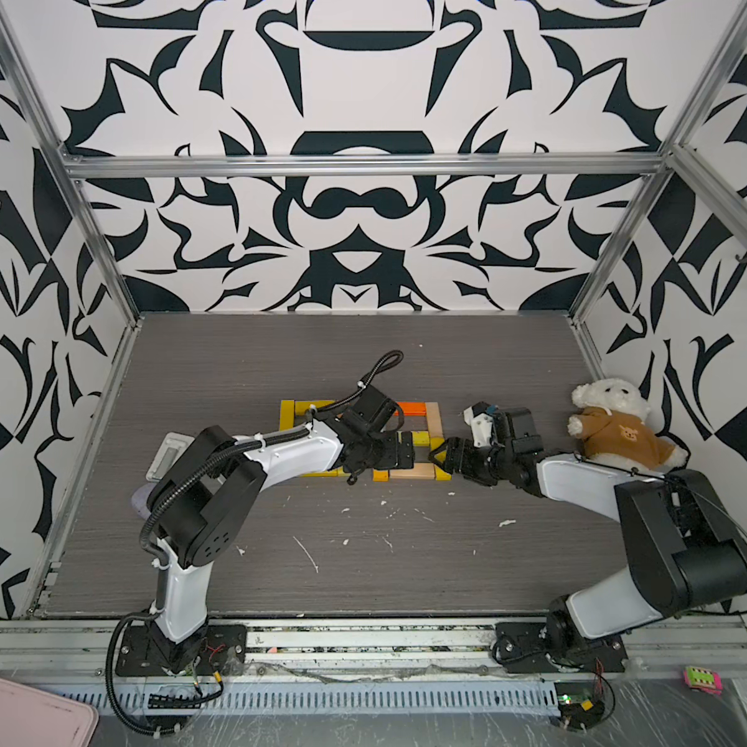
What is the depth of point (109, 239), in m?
1.09
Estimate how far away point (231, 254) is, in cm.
113.7
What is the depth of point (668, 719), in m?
0.70
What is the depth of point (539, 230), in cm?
109.3
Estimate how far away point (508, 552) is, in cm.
85.4
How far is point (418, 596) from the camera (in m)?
0.81
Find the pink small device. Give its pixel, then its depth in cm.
(706, 680), 70.8 cm
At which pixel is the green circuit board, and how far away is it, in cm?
(581, 704), 71.8 cm
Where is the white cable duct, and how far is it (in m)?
(231, 698), 0.716 m
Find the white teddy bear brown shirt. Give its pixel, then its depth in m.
(610, 418), 0.943 m
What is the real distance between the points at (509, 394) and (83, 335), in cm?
97.1
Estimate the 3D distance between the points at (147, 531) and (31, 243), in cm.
69.9
